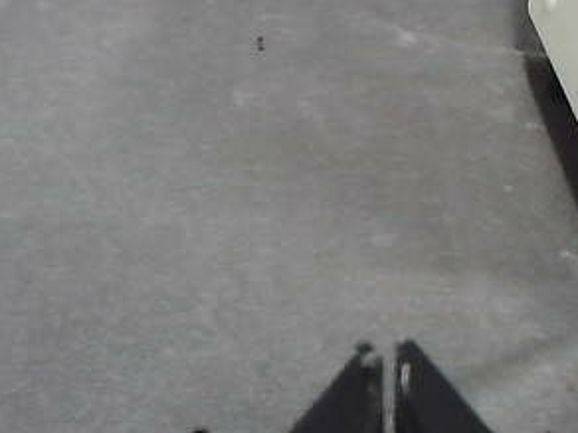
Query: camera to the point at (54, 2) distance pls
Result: Estimated at 48.6 cm.
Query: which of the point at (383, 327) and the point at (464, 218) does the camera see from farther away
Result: The farther one is the point at (464, 218).
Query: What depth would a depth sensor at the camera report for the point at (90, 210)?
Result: Its depth is about 34.3 cm.
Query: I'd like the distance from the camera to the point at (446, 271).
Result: Around 31.9 cm.
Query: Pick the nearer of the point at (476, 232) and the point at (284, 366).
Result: It looks like the point at (284, 366) is nearer.
